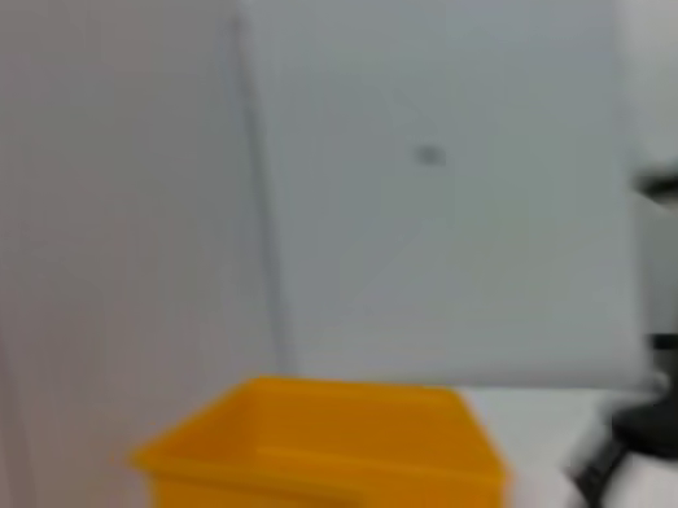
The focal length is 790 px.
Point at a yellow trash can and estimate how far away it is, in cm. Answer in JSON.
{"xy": [283, 442], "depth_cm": 64.3}
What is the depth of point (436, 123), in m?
0.847
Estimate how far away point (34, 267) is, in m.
0.577
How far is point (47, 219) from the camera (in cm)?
59.2
